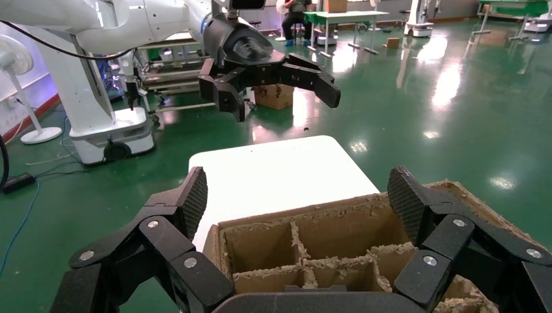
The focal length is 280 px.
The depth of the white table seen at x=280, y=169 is 3 ft.
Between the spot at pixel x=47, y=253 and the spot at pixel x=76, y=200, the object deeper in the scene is the spot at pixel x=76, y=200.
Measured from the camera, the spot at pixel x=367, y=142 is 8 ft away.
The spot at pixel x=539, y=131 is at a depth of 8 ft.
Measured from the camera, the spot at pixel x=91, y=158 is 7 ft away.
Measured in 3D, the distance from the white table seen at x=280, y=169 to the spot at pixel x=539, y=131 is 10 ft.
